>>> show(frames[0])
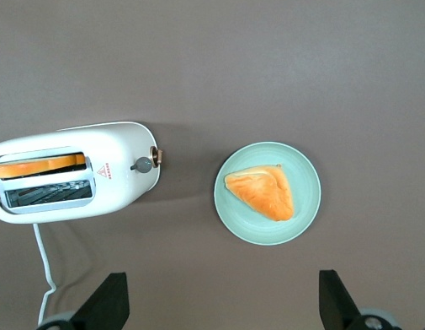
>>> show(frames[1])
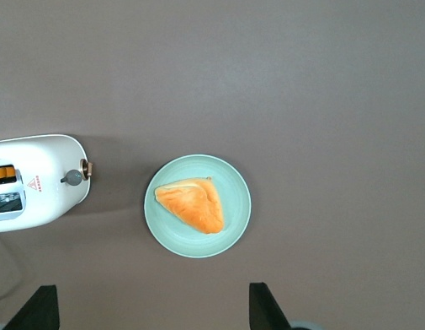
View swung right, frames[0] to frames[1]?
yes
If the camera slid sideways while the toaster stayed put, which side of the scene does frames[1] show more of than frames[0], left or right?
right
